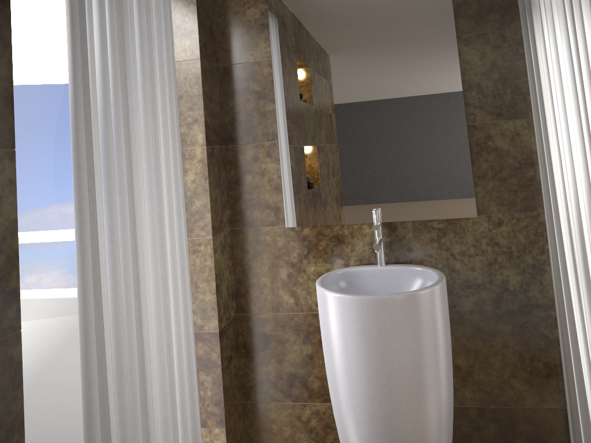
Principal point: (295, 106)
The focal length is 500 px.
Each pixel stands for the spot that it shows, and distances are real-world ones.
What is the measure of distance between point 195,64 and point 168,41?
38cm

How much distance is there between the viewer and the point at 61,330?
1.95m

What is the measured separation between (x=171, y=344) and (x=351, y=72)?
1.20 m

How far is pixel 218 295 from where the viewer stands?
1956 mm

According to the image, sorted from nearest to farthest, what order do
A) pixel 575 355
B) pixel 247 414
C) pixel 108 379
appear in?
pixel 108 379 → pixel 575 355 → pixel 247 414

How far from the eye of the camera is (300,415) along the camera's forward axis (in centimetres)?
203

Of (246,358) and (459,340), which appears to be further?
(246,358)

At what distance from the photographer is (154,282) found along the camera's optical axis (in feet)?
4.65

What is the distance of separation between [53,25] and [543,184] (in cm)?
204

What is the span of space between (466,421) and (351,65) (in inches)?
56.9

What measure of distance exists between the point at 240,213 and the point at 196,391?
2.41 feet

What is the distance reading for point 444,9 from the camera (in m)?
2.02

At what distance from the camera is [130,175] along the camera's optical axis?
134cm

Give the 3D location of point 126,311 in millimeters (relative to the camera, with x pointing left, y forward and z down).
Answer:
(425, 1254, 516)

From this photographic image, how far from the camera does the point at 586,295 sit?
180 centimetres

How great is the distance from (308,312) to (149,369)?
87cm

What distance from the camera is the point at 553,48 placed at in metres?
1.89

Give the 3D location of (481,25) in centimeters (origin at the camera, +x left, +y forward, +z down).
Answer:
(-74, 199, -32)

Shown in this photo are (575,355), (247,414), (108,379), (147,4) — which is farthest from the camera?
(247,414)

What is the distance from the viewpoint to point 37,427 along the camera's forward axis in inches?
75.7

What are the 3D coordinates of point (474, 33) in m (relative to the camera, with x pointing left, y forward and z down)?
(-0.71, 2.00, -0.30)
